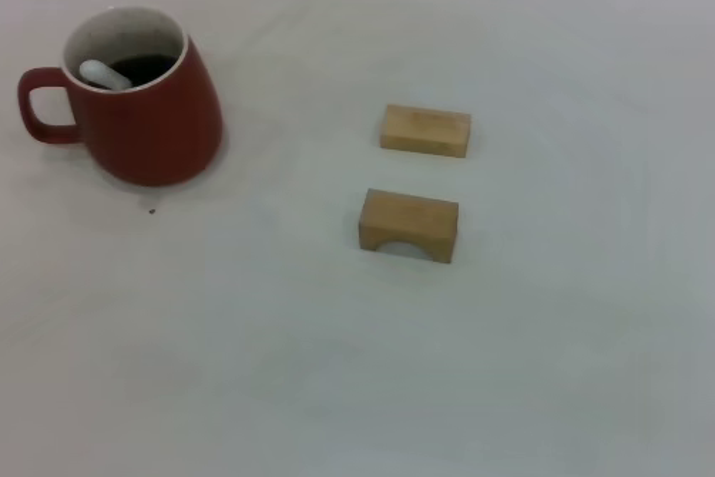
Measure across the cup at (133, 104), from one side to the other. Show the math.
Physical size: about 9.9 cm
Edges: (85, 146), (197, 51)
Apparent size = sqrt((197 - 85)^2 + (146 - 51)^2) = 147 px
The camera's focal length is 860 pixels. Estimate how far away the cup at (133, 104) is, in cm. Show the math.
Distance = focal length * physical size / apparent size = 860 * 9.9 / 147 = 57.9 cm
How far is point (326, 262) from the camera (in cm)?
56.3
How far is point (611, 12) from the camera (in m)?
0.683
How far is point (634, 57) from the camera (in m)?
0.658
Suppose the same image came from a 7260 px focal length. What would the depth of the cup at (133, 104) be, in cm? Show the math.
Distance = focal length * physical size / apparent size = 7260 * 9.9 / 147 = 488.9 cm
